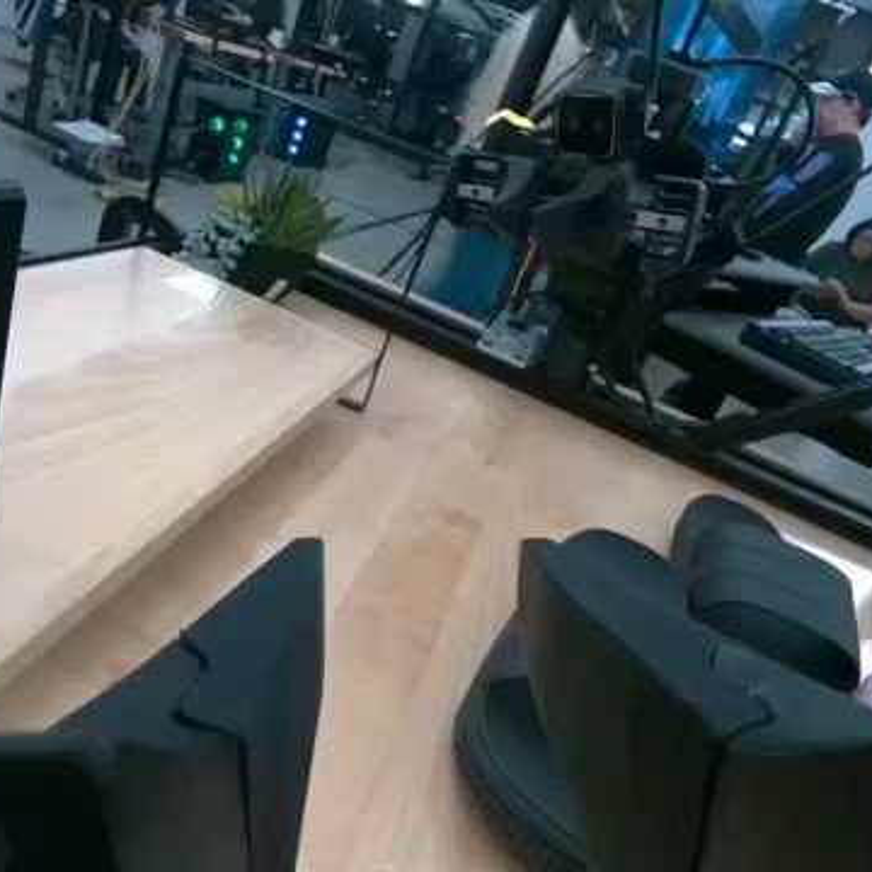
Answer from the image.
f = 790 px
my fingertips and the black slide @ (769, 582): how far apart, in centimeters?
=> roughly 37.7 centimeters
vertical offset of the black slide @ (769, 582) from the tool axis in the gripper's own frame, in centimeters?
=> down: 15.7 centimeters
